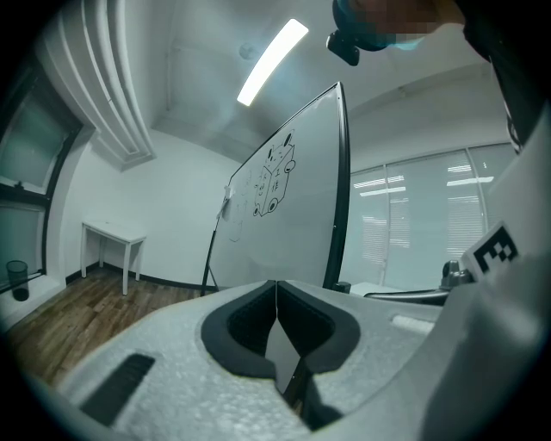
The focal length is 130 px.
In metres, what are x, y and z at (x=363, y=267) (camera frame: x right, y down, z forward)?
(1.103, 0.612, 1.400)

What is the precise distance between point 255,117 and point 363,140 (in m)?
2.117

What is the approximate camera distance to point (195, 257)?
1.972m

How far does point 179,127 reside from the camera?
184.9cm

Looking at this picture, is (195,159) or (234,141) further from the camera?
(234,141)

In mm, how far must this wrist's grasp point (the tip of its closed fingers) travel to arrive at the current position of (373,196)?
1968

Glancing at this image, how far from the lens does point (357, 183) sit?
1751mm

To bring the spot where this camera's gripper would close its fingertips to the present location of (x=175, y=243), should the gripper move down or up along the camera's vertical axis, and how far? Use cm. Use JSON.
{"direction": "down", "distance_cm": 34.9}

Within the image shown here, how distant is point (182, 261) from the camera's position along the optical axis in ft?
6.104

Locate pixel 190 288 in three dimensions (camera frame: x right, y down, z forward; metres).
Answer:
(-1.501, 1.240, 1.894)

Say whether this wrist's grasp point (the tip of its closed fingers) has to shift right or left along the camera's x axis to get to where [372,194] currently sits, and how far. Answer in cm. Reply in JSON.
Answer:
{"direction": "right", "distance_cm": 132.2}

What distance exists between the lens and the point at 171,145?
69.04 inches

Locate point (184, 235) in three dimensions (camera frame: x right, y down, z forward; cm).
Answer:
(-151.1, 27.8, 189.5)

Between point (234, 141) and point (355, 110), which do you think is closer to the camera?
point (355, 110)

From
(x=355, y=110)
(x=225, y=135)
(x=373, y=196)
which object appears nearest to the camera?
(x=373, y=196)

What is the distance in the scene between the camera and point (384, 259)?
1231mm

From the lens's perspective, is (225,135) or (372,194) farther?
(225,135)

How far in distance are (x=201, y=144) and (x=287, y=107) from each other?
174.8cm

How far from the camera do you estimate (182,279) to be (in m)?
1.828

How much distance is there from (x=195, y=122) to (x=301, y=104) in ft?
6.784

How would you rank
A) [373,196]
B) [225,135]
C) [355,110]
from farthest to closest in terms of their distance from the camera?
[225,135]
[355,110]
[373,196]

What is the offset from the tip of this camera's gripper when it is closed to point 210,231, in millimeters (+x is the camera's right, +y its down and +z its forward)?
(-1151, 165, 2023)

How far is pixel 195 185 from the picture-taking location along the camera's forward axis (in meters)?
2.001

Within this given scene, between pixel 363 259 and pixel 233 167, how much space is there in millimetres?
2647

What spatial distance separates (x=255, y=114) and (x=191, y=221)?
237.5cm

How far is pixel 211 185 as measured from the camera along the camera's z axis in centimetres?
215.7

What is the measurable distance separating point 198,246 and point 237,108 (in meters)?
2.707
